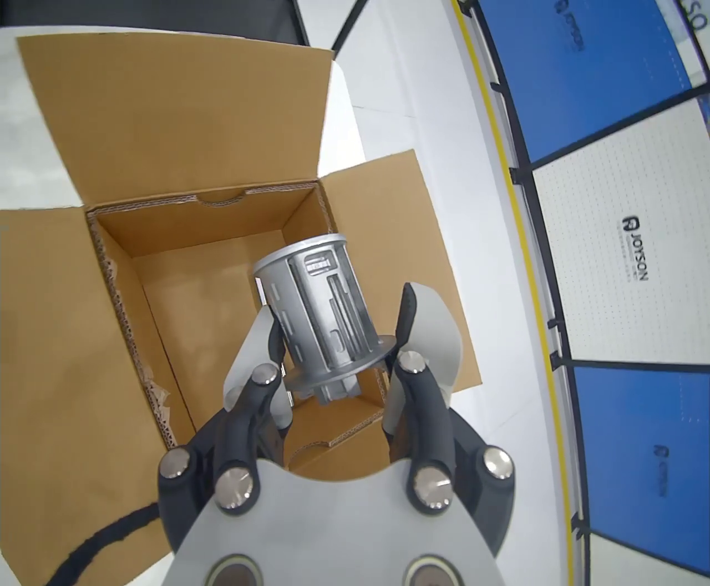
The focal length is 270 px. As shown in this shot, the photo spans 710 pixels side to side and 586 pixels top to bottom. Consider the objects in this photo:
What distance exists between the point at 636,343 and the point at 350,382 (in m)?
2.402

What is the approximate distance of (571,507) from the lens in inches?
79.60

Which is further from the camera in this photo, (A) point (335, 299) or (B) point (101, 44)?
(B) point (101, 44)

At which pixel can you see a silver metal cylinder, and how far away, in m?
(317, 300), 0.105 m

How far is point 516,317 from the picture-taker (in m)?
1.873

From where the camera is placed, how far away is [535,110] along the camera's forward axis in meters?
1.848

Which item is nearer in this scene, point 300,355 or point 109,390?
point 300,355

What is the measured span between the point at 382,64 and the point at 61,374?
2.020 metres

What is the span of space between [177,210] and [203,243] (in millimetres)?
130

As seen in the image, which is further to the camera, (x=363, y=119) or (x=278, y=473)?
(x=363, y=119)

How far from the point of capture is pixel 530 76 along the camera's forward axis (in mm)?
1813

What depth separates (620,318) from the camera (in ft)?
5.433

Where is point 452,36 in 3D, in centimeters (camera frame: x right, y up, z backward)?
(83.3, 206.0, -191.4)

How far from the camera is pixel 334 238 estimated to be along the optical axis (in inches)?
4.30

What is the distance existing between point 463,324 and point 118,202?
14.83 inches

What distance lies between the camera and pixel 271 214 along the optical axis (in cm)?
37.1

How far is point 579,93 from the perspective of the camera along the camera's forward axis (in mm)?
1573

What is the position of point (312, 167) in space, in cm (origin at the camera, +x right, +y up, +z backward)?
(-4.1, 14.9, -30.3)
